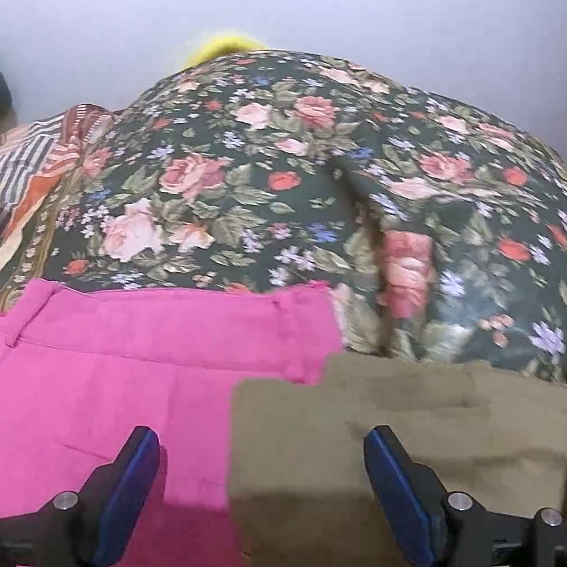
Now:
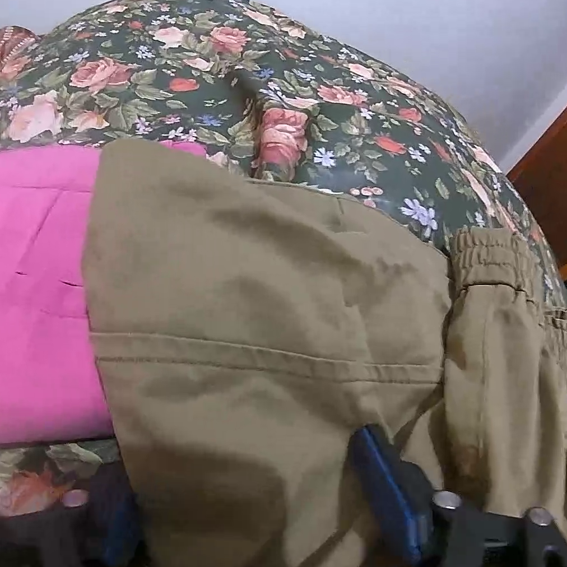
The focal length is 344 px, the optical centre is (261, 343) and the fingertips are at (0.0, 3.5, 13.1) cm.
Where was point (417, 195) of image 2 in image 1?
[544, 316]
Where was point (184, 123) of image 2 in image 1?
[295, 239]
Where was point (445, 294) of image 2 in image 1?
out of view
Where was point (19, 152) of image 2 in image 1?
[126, 298]
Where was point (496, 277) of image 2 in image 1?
out of view
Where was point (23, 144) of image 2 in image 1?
[125, 266]
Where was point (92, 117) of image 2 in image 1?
[193, 230]
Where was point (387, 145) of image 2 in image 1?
[510, 251]
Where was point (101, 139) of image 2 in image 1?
[210, 268]
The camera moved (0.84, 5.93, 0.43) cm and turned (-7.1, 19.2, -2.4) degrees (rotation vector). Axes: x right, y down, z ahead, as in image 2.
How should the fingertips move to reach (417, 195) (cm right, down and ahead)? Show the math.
Same point in image 1: (544, 316)
Lens distortion: too large to triangulate
Depth by eye: about 18.2 cm
Right of the camera: about 9.5 cm
Down from the camera: about -9.1 cm
From the fingertips = (right, down, depth) - fingertips = (9.5, -9.1, 18.2) - (0.0, 3.5, 13.1) = (9.5, -12.6, 5.1) cm
Between the fingers? no
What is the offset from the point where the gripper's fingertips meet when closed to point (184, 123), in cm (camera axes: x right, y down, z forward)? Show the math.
Same point in image 1: (295, 239)
Lens distortion: too large to triangulate
Depth by eye: about 20.7 cm
Right of the camera: about -5.6 cm
Down from the camera: about -15.9 cm
From the fingertips = (right, down, depth) - fingertips = (-5.6, -15.9, 20.7) - (0.0, 3.5, 13.1) = (-5.6, -19.4, 7.6) cm
Between the fingers? no
